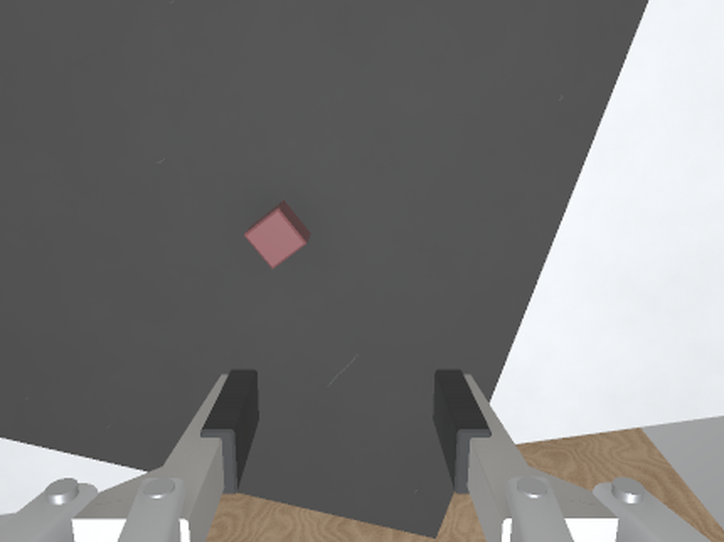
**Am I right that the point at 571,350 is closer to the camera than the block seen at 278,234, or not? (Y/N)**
N

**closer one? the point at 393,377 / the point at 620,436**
the point at 393,377

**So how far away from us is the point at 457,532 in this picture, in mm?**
around 770 millimetres

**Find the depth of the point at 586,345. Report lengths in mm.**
around 418 millimetres

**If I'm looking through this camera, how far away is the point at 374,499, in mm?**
around 461 millimetres

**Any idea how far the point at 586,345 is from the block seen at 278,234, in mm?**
around 240 millimetres

